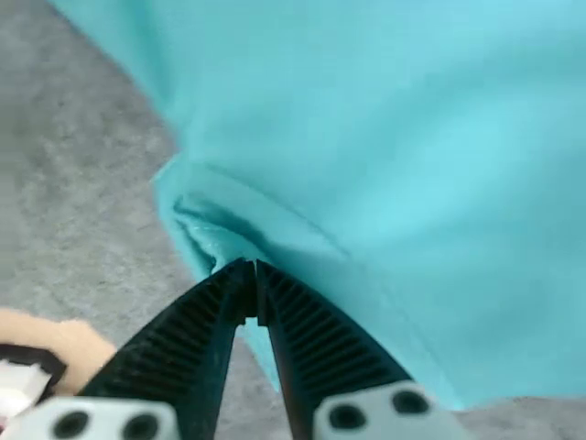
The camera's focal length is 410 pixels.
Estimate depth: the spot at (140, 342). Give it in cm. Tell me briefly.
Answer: 9.3 cm.
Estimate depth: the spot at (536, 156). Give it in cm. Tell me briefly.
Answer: 10.9 cm.
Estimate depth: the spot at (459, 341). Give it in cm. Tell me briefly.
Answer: 14.4 cm.
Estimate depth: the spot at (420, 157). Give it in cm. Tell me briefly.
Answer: 11.3 cm.
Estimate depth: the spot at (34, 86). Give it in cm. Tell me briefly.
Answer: 12.2 cm.
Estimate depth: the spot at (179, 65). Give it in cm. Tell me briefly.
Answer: 11.0 cm.
